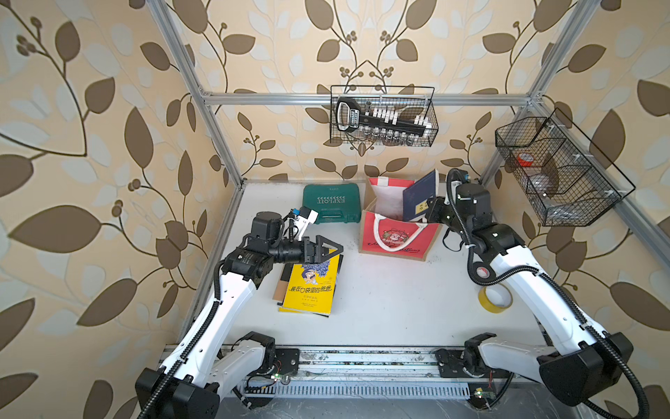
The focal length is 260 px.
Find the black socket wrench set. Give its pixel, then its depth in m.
(381, 122), 0.844 m
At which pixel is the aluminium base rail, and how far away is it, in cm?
(341, 372), 73.7 cm
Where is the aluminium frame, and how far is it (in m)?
(209, 99), 0.924 m
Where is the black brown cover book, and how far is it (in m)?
(278, 294), 0.792 m
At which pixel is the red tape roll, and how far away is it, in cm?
(524, 159), 81.6 cm
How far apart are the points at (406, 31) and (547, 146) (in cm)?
57.5
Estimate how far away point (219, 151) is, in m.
1.09
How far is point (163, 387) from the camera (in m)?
0.37
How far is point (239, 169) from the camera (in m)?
1.22
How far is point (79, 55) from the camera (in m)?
0.54
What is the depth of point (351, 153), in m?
1.13
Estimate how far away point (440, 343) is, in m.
0.79
